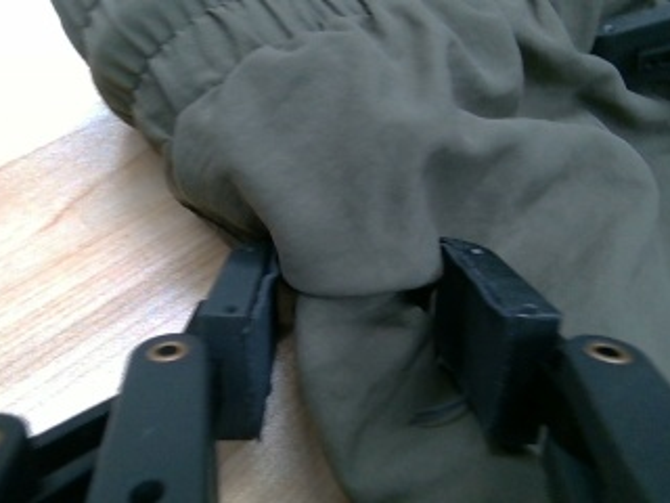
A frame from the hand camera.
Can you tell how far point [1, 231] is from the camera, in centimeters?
About 10.6 centimeters from the camera.
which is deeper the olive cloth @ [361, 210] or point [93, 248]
It would be point [93, 248].
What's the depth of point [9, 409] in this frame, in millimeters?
It's about 90 millimeters away.
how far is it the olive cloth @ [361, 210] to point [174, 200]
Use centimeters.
roughly 6.0 centimeters
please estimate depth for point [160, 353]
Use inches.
Roughly 2.6 inches.
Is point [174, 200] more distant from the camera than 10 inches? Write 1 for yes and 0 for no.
0
